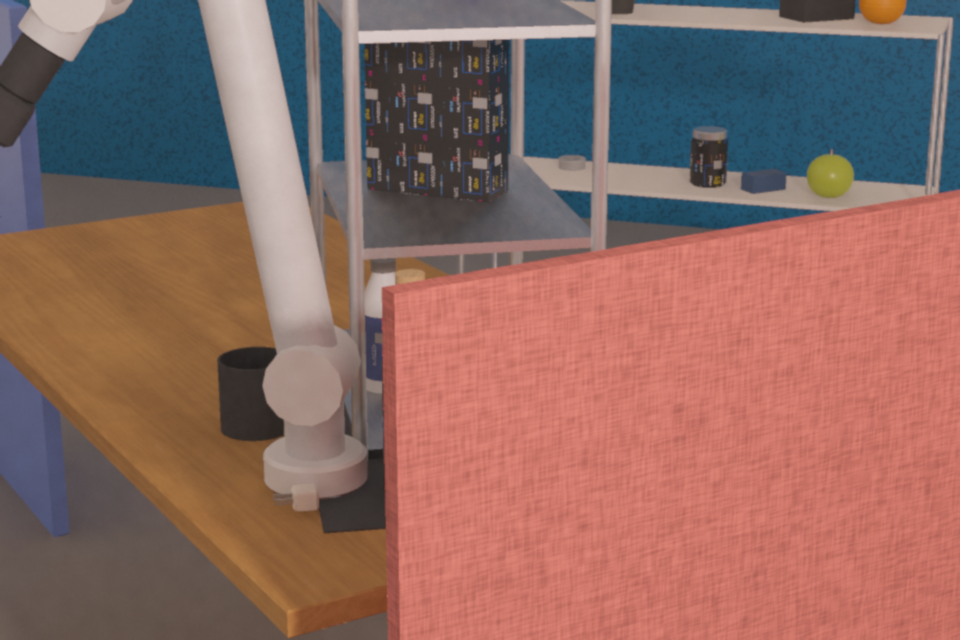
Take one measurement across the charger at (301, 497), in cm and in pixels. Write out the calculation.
Actual size ~ 4.5 cm
Edges: (273, 500), (318, 496)
Size in pixels = sqrt((318 - 273)**2 + (500 - 496)**2) = 45 px
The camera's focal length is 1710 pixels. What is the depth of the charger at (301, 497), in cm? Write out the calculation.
Distance = focal length * actual size / size in pixels = 1710 * 4.5 / 45 = 171.0 cm
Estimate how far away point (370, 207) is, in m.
1.939
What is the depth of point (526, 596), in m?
1.351
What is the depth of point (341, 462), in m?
1.748
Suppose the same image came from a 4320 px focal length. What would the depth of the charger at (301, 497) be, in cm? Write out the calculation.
Distance = focal length * actual size / size in pixels = 4320 * 4.5 / 45 = 432.0 cm
